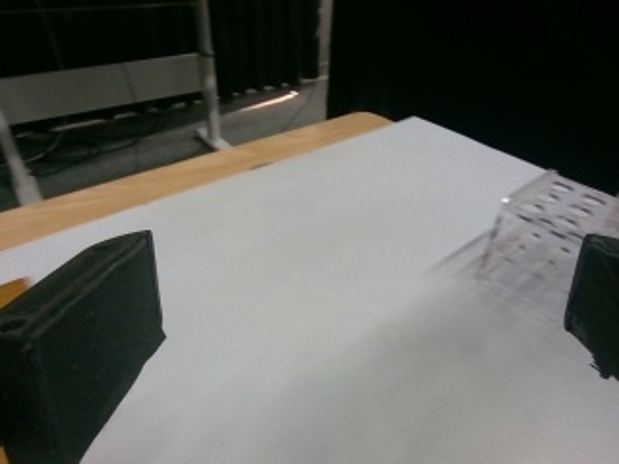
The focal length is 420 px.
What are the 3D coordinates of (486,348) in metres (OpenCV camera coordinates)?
(0.118, 0.078, 0.276)

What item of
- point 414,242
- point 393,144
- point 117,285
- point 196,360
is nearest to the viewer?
point 117,285

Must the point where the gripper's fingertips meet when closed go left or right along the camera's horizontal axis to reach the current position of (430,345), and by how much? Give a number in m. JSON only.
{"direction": "right", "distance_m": 0.067}

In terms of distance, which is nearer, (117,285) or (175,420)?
(117,285)

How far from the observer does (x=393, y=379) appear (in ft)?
0.835

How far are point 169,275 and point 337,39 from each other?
1.299 metres

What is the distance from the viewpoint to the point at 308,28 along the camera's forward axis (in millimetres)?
2428

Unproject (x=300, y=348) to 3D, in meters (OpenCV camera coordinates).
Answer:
(-0.005, 0.076, 0.272)

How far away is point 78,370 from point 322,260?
0.285 meters

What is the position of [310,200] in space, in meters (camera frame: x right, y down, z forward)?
(0.001, -0.032, 0.419)

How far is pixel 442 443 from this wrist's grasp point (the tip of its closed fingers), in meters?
0.164

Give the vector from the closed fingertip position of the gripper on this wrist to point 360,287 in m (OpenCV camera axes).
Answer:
(0.026, 0.034, 0.207)

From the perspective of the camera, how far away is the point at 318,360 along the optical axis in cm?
26.5

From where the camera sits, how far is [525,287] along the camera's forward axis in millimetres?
313

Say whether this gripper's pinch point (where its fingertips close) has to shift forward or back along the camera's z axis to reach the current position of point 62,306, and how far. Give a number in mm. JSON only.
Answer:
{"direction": "back", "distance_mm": 52}

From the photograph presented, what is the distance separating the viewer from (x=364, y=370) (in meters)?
0.260

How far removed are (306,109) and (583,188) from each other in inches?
82.21

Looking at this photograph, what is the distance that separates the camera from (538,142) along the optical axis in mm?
923

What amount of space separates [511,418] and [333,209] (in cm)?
23.2

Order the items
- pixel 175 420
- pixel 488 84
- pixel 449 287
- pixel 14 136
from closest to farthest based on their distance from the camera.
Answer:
pixel 175 420, pixel 449 287, pixel 488 84, pixel 14 136

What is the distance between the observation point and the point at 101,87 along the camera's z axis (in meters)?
1.552

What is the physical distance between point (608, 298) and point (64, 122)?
2.242 metres

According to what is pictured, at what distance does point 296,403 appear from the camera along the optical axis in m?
0.241

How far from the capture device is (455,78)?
3.751 feet

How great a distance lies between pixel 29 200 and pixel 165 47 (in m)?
0.965

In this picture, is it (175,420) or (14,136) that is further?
(14,136)

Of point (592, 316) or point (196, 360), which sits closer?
point (592, 316)
